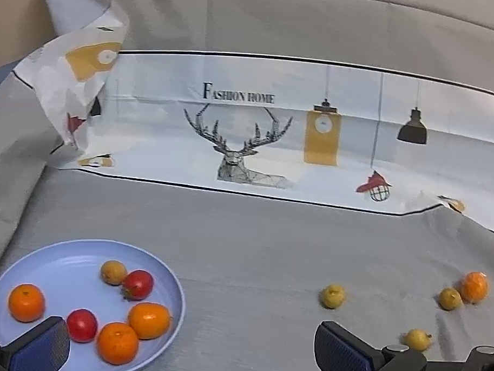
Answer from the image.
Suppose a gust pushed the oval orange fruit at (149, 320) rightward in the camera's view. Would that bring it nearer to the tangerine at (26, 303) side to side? no
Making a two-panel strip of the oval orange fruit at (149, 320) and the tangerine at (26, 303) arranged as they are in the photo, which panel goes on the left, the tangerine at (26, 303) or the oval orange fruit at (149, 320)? the tangerine
